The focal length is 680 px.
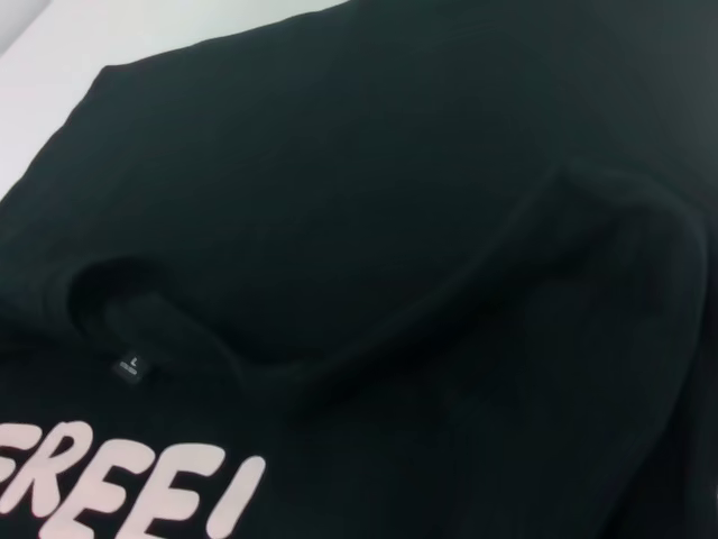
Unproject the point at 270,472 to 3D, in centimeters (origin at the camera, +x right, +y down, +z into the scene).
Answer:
(-3.8, 8.0, 27.1)

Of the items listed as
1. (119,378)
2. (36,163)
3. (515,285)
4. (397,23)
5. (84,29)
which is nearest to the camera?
(515,285)

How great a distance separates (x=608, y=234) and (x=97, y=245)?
1.043 ft

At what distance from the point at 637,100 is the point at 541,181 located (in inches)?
2.52

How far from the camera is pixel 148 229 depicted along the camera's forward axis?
1.413 ft

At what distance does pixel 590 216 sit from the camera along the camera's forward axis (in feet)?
0.945

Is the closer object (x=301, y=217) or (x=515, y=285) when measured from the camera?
(x=515, y=285)

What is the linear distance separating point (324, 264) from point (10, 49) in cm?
70.9

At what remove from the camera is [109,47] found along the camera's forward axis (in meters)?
0.696

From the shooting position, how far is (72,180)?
0.523 m

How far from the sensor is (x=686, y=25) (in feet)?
1.152

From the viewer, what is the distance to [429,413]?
0.263 meters

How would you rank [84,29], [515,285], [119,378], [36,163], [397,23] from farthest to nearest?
[84,29] → [36,163] → [397,23] → [119,378] → [515,285]

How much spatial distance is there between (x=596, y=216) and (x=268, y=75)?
30.0 cm

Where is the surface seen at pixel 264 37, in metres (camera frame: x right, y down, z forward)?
(-0.082, -0.188, 0.550)

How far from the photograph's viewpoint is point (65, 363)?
0.374m

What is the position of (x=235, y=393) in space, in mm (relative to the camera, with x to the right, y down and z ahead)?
(-59, 55, 307)

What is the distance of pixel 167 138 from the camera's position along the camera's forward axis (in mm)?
503

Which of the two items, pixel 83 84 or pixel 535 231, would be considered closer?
pixel 535 231

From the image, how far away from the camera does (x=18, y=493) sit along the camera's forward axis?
1.056 feet

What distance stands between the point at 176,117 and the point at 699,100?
36.4 centimetres

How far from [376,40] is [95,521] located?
0.341 m

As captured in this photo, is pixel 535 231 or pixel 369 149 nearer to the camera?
pixel 535 231
